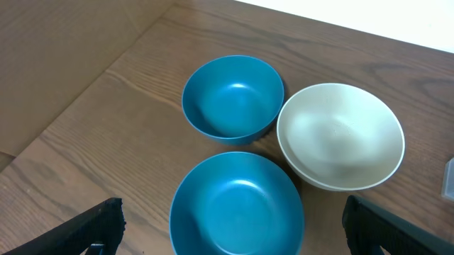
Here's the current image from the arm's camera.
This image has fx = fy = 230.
Q: How far is the blue bowl @ x=237, y=216 laterally from where the fingertips are? Report lengths in inches. Leave out the unit. Use signs: + is right.
A: 0.5
Q: How far is the white cup laterally from where the fingertips are? Report lengths in inches. Leave out the unit. Use signs: + is right.
A: 7.4
Q: How far ahead of your fingertips is the white cup, counting only the way the gripper faces? Report lengths in inches. Leave out the unit.
A: 10.5
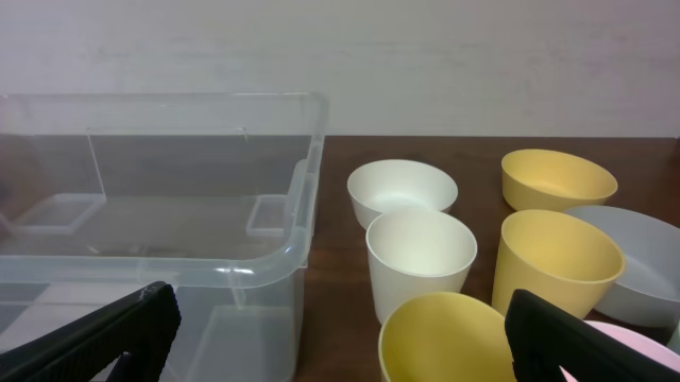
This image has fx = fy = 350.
Q: How far is the yellow cup @ x=560, y=261 laterally from where the fingertips are? Report lengths in inches. Leave out the unit. Positive means right.
A: 6.8
Q: How far is the white cup @ x=393, y=185 laterally from where the fingertips are? Report lengths in inches. Leave out the unit. Use signs: + is right.
A: 2.7
Q: How far ahead of your fingertips is the white cup @ x=393, y=185, counting only the way the gripper faces? Report lengths in inches. Leave out the unit.
A: 12.8
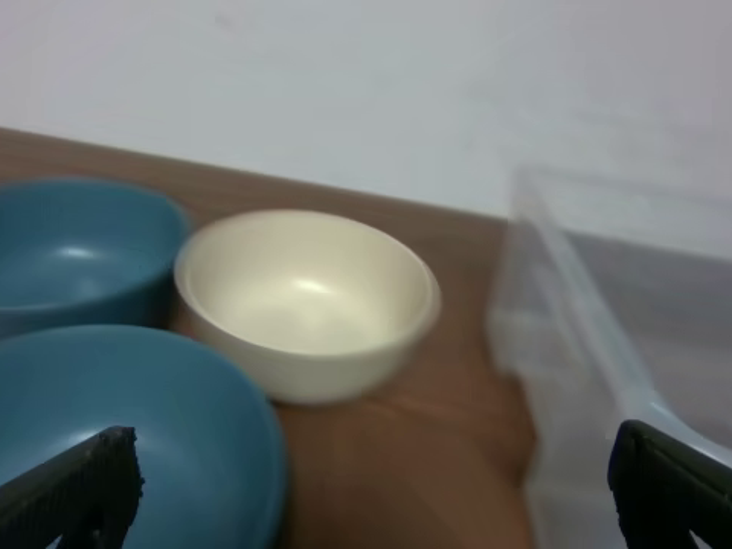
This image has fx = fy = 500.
Q: How far is the cream bowl @ x=308, y=292 laterally from where the fingertips are? Report lengths in inches. Leave out the unit. Count right as positive.
A: -1.8
Q: How far is the blue bowl @ x=41, y=253 laterally from where the fingertips are? Report lengths in inches. Leave out the unit. Count right as positive.
A: -10.0
Q: How far ahead of your fingertips is the blue bowl @ x=41, y=253, counting only the way the gripper faces? Report lengths in inches. Leave out the unit.
A: 11.1
